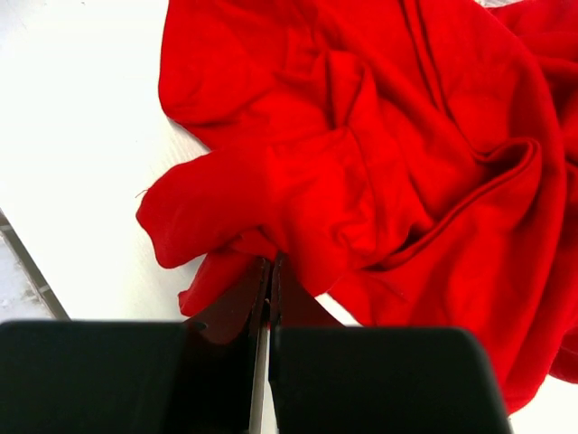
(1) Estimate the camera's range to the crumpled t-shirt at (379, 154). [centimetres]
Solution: 21.0 centimeters, roughly.
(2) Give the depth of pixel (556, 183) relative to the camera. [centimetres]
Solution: Pixel (556, 183) sits about 18.4 centimeters away.
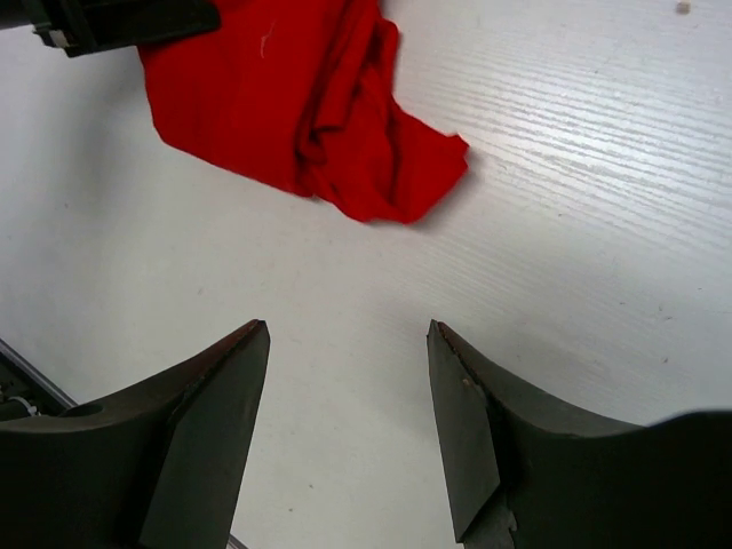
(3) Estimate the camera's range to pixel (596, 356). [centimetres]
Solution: 25.7 centimeters, roughly.
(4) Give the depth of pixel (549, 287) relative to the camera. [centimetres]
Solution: Pixel (549, 287) sits about 26.4 centimeters away.
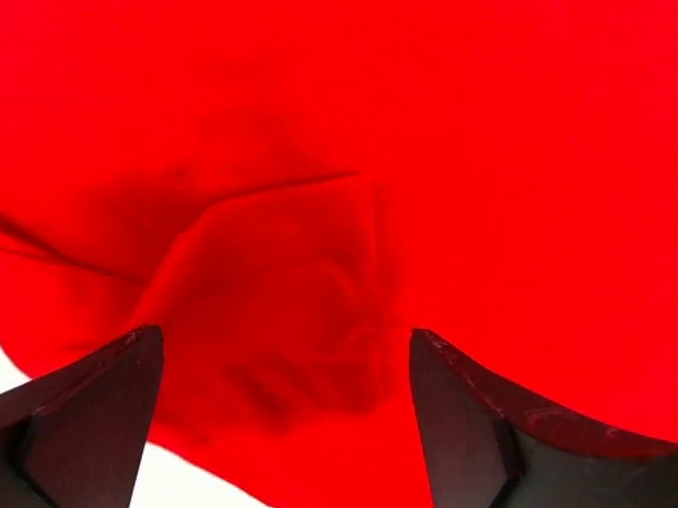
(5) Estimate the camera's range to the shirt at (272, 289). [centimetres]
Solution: 17.6 centimeters, roughly.
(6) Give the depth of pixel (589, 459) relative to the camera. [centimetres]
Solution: Pixel (589, 459) sits about 5.6 centimeters away.
